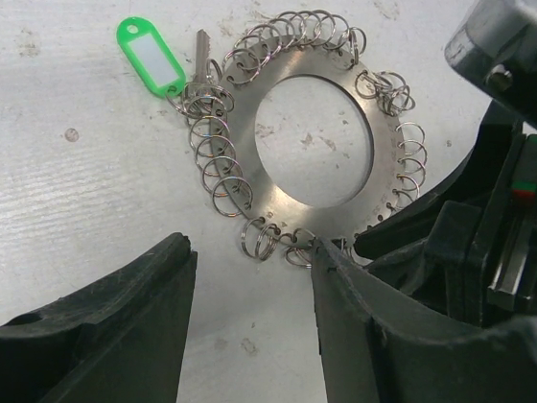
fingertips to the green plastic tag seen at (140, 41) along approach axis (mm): 125
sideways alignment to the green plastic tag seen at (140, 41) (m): 0.06 left
